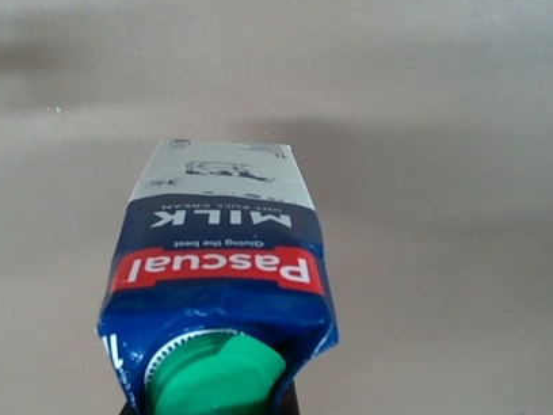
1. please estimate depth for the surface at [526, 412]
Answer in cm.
~55.2 cm
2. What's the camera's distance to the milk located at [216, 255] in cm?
~13.2 cm
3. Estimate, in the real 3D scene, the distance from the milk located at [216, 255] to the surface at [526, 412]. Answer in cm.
~54.2 cm
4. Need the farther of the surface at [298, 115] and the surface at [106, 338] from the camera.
the surface at [298, 115]
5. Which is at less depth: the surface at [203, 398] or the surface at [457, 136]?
the surface at [203, 398]
